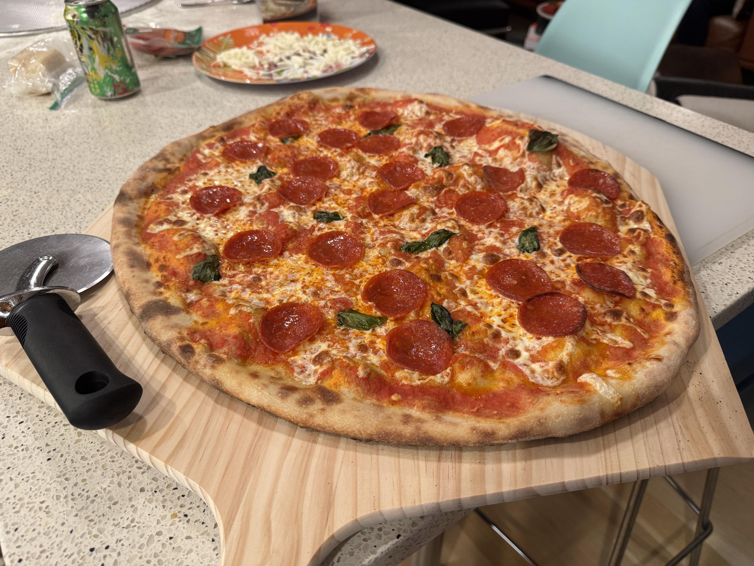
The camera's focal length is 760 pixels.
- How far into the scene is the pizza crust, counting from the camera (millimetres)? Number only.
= 495
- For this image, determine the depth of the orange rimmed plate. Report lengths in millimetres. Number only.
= 953
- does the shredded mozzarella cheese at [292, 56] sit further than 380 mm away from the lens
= Yes.
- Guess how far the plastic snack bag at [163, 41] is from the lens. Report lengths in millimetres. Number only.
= 923
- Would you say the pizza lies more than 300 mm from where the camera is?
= Yes.
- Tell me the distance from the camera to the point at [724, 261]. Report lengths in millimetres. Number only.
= 612
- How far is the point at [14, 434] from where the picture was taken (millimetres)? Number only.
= 506
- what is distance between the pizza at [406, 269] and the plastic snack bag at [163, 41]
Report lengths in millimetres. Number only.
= 520
